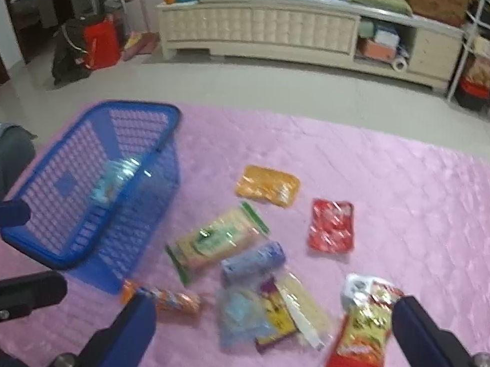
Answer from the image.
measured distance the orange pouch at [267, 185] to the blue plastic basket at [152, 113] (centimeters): 20
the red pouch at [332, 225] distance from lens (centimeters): 41
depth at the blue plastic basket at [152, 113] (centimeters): 39
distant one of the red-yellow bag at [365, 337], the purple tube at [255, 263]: purple tube
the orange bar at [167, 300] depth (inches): 13
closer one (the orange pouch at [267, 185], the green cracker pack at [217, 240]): green cracker pack
